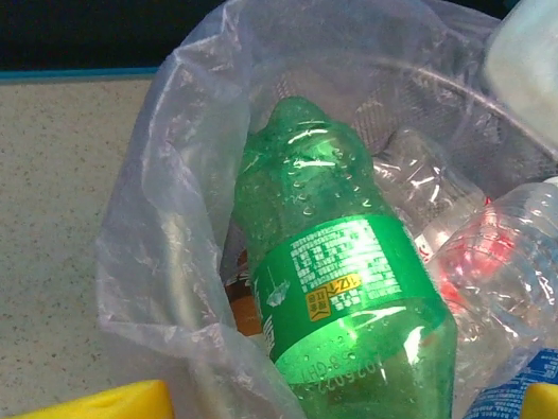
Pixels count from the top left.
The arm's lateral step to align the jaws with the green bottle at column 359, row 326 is 0.4 centimetres to the right.
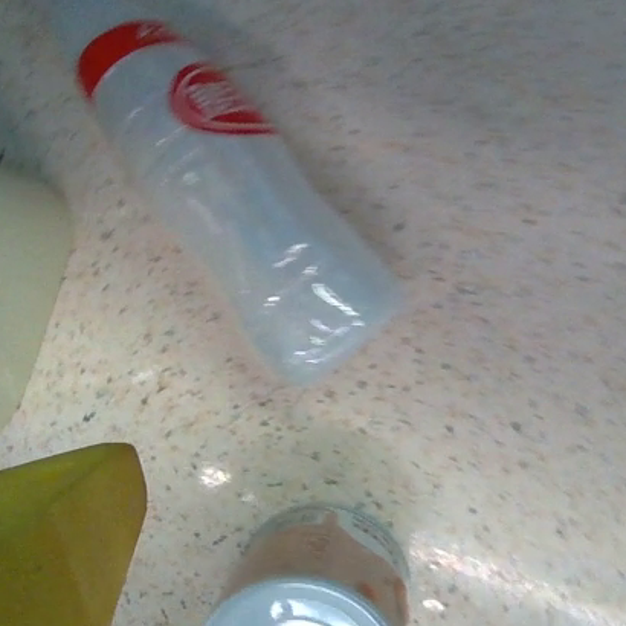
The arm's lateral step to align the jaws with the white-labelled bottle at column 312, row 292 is 2.7 centimetres to the left.
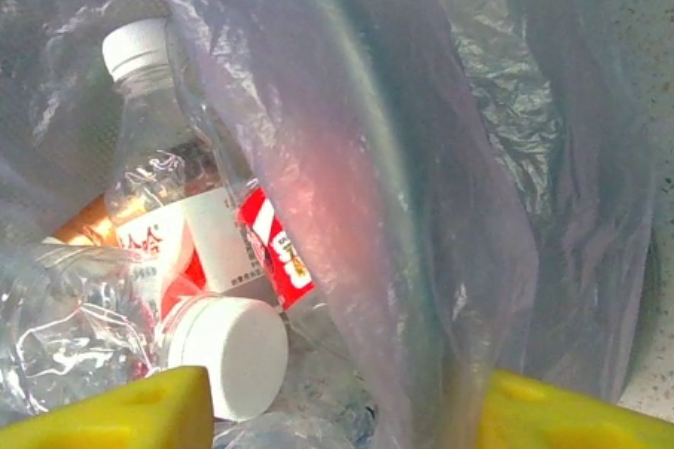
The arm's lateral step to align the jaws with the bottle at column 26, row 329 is 10.1 centimetres to the left.
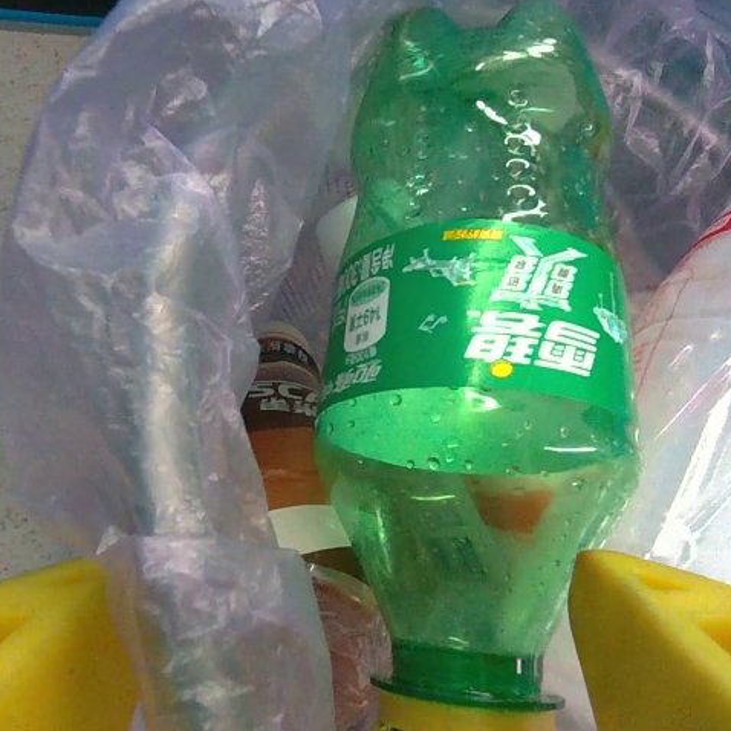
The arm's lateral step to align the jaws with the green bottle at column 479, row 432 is 1.8 centimetres to the right.
